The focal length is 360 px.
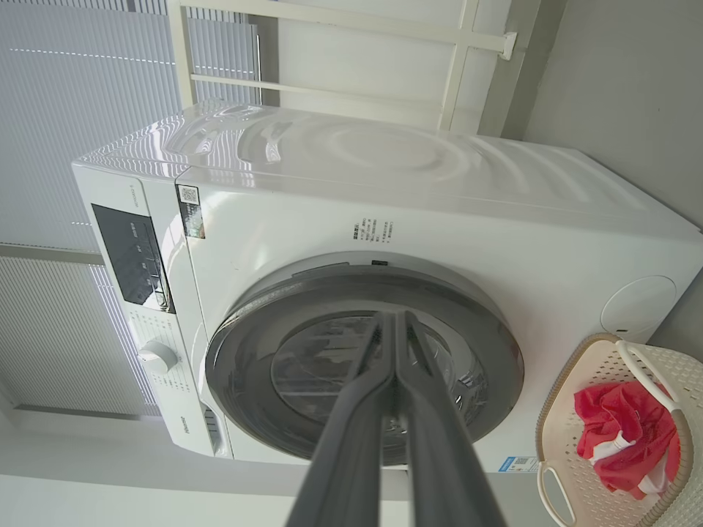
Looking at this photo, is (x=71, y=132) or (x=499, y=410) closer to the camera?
(x=499, y=410)

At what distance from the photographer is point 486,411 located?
19.71 inches

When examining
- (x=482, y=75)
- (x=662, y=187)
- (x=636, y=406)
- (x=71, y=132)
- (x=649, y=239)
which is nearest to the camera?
(x=649, y=239)

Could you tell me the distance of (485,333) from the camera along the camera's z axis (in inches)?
16.74

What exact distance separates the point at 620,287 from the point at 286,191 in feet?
1.424

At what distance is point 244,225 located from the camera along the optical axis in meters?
0.459

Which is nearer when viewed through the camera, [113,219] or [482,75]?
[113,219]

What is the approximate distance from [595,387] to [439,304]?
0.994 ft

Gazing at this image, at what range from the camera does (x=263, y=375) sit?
1.668 ft

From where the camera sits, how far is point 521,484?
0.624 metres

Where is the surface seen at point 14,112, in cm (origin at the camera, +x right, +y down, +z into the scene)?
(-117.0, -52.4, 134.0)

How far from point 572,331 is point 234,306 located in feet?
1.500

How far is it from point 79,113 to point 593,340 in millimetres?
1700

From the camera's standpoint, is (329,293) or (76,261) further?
(76,261)

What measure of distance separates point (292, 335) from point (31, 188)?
154.8 cm

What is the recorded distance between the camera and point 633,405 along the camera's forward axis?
0.468m

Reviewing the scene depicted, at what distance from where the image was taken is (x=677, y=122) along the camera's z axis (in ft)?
1.763

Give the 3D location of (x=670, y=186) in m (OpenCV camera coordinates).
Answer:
(0.539, -0.133, 0.566)

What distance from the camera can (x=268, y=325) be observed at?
45.8 centimetres

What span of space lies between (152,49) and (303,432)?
1.324 meters

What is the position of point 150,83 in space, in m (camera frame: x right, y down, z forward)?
(-0.676, -0.604, 1.308)

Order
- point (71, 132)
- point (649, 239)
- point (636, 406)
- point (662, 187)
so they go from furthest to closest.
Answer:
point (71, 132), point (662, 187), point (636, 406), point (649, 239)

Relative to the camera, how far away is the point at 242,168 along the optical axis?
48.9 centimetres
